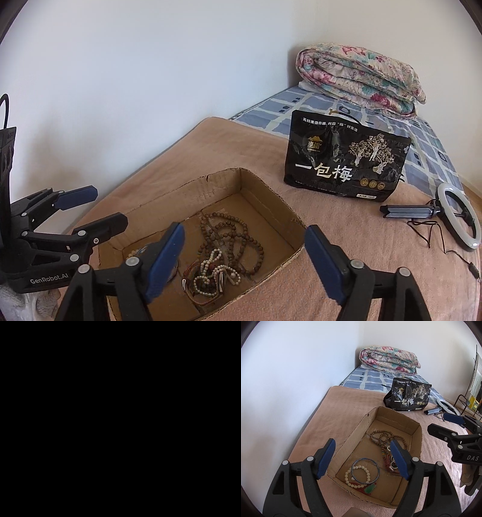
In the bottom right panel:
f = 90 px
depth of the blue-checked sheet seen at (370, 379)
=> The picture puts the blue-checked sheet seen at (370, 379) at a depth of 71.1 cm.
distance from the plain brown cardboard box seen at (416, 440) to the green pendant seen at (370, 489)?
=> The plain brown cardboard box seen at (416, 440) and the green pendant seen at (370, 489) are 19.2 cm apart.
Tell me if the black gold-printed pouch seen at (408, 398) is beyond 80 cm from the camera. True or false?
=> false
